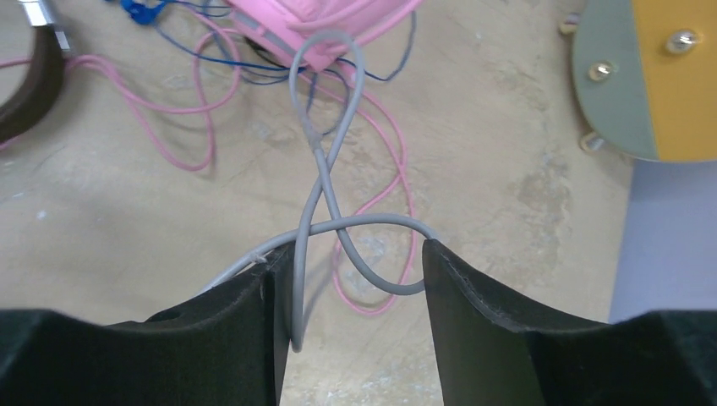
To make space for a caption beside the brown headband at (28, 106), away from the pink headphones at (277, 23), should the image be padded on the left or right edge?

left

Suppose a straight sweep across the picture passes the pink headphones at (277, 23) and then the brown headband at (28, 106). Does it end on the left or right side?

left

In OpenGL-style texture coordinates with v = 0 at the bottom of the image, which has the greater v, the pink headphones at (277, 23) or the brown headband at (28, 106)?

the pink headphones

